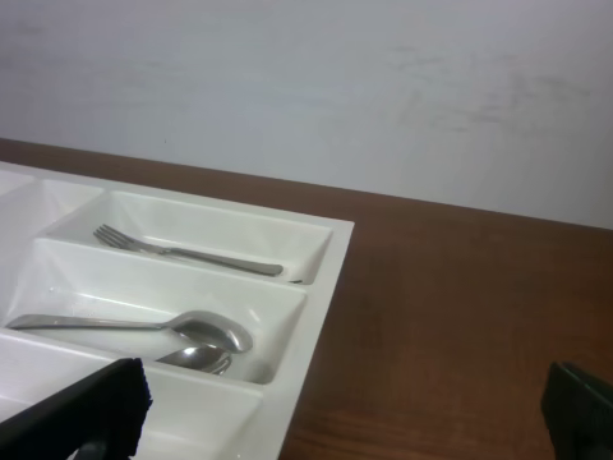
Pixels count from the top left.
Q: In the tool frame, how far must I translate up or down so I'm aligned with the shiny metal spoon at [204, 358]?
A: down 14.8 cm
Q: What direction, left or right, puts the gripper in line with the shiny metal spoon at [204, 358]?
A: left
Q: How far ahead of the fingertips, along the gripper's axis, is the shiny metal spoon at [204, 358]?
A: 17.1 cm
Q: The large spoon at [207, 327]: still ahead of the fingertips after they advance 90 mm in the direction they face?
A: yes
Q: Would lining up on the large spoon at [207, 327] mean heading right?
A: no
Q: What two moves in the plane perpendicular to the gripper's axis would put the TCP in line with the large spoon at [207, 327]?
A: left 10.8 cm / down 13.9 cm
